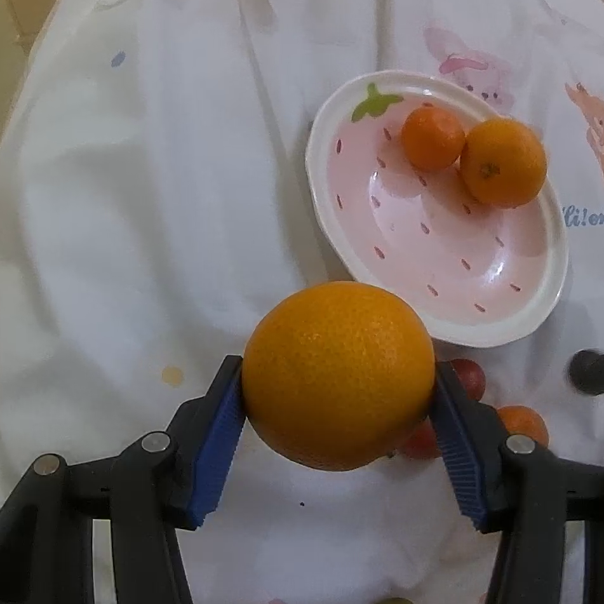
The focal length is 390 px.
<question>Check whether the width of the orange at 340,361 is under 1 inch. Yes or no?</question>
<answer>No</answer>
<question>Estimate, in the real 3D scene, the distance from the pink strawberry-shaped plate at 481,272 to the orange at 340,361. Give it in inches. Reply in plain English.</question>
<answer>The distance is about 7.3 inches.</answer>
<question>Given the orange at 340,361 and the white cloth, return the one closer to the camera. Reply in plain English.</question>
<answer>That would be the orange.</answer>
